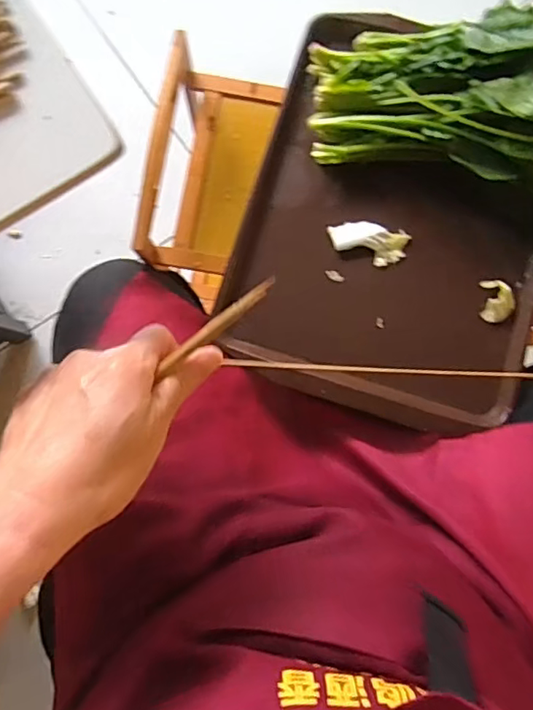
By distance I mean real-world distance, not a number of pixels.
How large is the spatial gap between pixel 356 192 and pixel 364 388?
0.689ft

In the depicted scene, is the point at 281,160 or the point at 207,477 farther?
the point at 281,160

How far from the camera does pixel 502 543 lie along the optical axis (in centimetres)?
46.0

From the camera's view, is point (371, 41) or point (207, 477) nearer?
point (207, 477)

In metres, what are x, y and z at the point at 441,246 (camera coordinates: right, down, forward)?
(0.188, -0.117, 0.589)

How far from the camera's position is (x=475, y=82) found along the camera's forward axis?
53.3 cm

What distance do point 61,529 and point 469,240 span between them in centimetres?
48.7

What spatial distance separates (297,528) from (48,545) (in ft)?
0.70

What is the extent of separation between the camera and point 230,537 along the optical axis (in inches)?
16.92

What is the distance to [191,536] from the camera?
0.42m

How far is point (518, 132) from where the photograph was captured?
53.2cm

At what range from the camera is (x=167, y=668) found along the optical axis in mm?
354

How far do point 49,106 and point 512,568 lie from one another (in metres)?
0.45

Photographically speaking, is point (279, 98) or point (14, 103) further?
point (279, 98)

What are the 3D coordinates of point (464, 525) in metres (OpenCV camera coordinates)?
(0.161, 0.137, 0.468)

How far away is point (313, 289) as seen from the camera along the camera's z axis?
0.59 m

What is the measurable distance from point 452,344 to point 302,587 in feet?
1.01

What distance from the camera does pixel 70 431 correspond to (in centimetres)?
27.8

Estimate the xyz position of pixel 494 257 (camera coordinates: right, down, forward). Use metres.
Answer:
(0.246, -0.105, 0.589)

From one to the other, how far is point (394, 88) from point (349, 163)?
88 millimetres

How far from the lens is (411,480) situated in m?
0.52

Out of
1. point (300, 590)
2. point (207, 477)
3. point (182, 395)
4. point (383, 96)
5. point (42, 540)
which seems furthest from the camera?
point (383, 96)

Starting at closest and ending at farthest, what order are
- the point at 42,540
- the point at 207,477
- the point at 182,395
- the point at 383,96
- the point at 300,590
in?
the point at 42,540 < the point at 182,395 < the point at 300,590 < the point at 207,477 < the point at 383,96
